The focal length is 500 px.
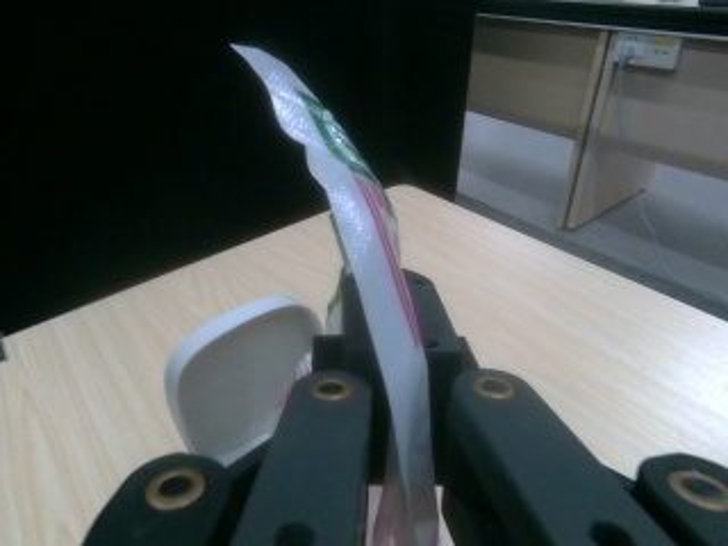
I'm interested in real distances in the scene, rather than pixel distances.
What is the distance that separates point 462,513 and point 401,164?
4.995 ft

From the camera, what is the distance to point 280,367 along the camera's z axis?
225 millimetres

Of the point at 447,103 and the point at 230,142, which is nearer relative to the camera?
the point at 230,142

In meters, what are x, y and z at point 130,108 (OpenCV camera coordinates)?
(-0.460, -0.325, 0.946)

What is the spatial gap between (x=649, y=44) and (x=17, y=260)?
1.715 m

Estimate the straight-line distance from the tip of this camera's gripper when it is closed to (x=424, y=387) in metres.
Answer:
0.036

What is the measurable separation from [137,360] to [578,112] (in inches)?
66.28

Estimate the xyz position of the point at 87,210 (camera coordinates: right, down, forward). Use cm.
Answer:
(-57.0, -12.9, 98.6)

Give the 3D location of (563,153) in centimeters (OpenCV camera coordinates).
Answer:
(90.5, -54.6, 230.7)

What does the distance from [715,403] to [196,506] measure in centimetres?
45.2

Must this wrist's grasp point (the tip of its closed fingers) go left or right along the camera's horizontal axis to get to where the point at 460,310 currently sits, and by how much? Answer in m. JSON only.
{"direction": "right", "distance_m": 0.090}

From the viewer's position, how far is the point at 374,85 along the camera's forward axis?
4.393 feet

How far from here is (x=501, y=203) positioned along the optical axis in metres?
2.130

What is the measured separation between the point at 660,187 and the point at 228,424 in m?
2.404

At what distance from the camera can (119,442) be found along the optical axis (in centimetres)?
35.9

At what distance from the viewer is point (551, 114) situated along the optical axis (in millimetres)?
1773

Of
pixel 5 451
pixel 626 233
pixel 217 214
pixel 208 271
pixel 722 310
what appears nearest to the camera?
pixel 5 451

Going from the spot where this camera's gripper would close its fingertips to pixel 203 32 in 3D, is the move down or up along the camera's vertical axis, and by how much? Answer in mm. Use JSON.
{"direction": "up", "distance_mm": 489}

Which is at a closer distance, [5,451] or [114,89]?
[5,451]

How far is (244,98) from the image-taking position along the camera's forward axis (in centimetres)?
107.7

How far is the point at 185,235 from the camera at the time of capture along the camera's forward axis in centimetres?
113.1

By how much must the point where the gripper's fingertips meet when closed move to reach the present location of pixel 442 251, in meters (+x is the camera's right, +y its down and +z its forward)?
(0.086, -0.031, 0.459)

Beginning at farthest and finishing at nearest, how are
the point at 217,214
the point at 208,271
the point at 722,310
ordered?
the point at 722,310
the point at 217,214
the point at 208,271

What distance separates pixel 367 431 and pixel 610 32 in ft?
5.864

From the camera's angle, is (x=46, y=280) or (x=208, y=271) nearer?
(x=208, y=271)

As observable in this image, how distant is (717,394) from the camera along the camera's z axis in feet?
1.314

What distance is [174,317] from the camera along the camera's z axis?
1.565 feet
